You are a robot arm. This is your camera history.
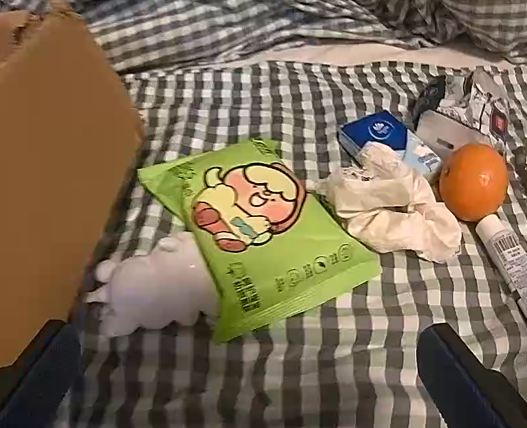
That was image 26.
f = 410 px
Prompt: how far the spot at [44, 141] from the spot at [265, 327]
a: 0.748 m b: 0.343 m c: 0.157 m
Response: c

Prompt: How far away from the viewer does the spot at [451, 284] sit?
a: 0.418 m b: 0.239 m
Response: b

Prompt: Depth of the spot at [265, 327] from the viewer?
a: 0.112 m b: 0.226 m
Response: b

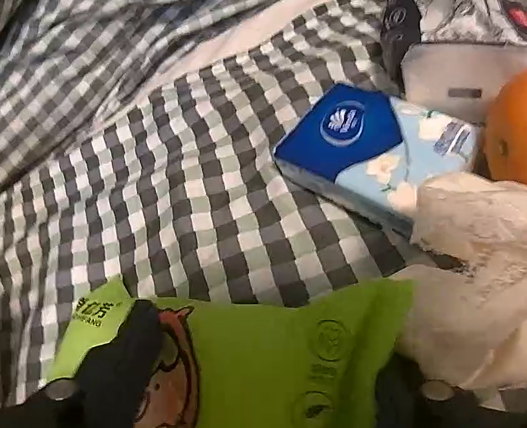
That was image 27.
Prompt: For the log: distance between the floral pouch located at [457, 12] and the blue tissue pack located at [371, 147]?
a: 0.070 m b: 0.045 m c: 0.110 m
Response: a

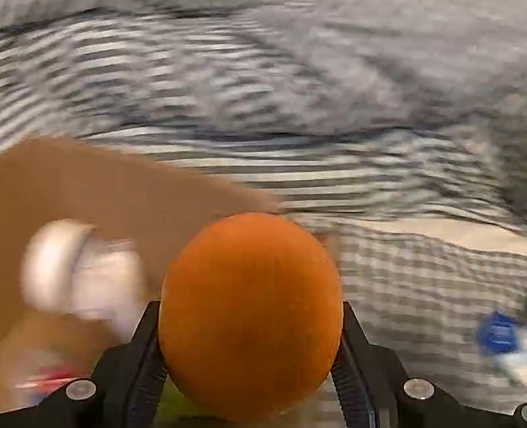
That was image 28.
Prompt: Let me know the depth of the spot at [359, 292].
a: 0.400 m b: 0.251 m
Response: a

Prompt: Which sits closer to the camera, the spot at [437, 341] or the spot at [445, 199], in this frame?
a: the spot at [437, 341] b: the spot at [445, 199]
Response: a

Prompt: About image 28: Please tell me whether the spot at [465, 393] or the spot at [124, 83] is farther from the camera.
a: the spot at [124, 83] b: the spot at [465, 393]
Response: a

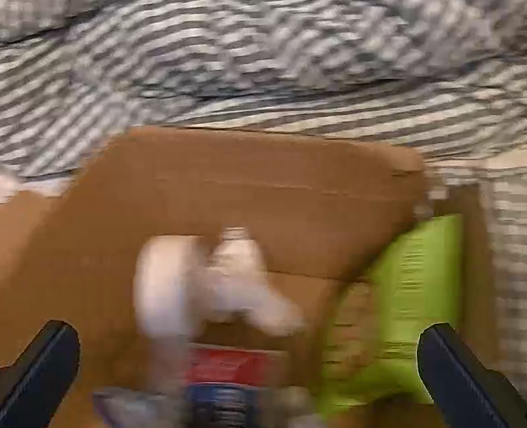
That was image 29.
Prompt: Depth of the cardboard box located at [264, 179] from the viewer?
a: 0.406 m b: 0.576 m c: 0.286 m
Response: c

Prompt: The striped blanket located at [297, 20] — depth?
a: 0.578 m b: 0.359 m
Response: b

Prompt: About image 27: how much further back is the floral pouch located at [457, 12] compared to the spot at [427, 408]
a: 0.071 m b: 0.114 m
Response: a

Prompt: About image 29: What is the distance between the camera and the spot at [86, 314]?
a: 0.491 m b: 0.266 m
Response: b

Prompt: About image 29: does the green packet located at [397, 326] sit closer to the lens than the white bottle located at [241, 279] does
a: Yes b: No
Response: a

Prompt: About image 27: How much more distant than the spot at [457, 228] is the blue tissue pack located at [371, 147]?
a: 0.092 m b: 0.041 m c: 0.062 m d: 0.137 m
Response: c

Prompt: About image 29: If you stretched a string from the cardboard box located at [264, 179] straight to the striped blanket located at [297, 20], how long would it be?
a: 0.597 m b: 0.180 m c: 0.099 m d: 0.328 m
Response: b

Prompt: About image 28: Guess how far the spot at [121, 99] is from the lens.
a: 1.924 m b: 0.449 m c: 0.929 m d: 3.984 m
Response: b

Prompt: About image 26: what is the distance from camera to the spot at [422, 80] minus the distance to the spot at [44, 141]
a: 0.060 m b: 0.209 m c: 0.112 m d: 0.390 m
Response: b

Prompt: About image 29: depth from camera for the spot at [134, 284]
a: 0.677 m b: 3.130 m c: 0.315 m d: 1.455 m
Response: c

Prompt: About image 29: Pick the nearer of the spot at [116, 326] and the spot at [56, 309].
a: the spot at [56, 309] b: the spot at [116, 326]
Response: a

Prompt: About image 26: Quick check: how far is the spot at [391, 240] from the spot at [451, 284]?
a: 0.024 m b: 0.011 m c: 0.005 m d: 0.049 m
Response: d

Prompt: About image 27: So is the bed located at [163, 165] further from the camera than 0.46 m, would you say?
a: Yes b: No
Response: b

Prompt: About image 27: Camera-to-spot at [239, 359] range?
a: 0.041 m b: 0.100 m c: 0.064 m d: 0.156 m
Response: b

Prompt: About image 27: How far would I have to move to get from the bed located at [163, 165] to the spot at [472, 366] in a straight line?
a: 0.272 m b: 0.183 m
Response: b

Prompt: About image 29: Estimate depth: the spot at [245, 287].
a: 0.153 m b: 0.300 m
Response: b

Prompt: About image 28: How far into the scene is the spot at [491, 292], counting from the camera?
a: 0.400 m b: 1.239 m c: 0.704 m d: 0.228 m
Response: a

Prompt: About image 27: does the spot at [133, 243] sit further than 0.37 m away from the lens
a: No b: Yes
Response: a

